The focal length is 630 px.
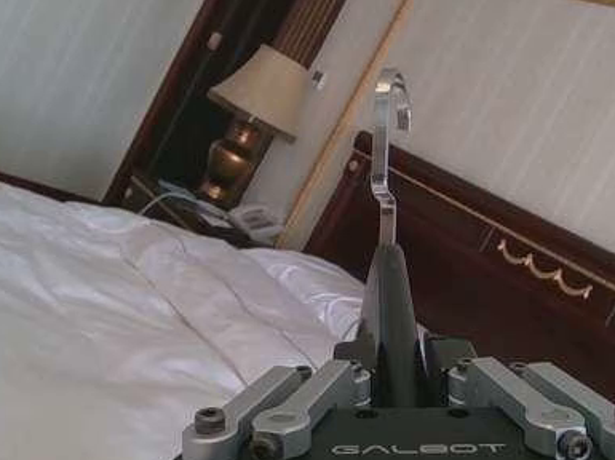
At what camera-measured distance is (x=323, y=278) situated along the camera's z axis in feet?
7.13

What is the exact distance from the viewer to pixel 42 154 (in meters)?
3.69

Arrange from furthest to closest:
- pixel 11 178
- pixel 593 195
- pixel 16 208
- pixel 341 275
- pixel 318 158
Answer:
pixel 11 178 > pixel 318 158 > pixel 341 275 > pixel 593 195 > pixel 16 208

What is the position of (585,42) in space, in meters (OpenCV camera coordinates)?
(0.970, -0.656, 2.090)

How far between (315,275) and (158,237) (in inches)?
24.57

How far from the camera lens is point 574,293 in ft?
6.12

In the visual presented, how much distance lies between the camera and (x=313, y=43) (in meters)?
3.04

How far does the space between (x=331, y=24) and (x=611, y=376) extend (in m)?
2.04

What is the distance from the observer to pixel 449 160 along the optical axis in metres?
2.35

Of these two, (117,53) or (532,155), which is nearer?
(532,155)

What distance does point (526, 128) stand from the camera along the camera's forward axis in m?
2.17

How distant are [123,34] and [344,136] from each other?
1.66 metres

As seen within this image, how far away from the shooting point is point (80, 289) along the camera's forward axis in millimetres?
1296

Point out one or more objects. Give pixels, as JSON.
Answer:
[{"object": "metal hook", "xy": [384, 118]}]

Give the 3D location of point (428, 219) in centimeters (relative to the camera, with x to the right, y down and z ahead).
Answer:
(44.9, -3.9, 228.7)

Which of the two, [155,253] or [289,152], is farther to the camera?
[289,152]

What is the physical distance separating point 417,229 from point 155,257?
105.5 cm

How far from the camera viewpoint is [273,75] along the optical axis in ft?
8.88
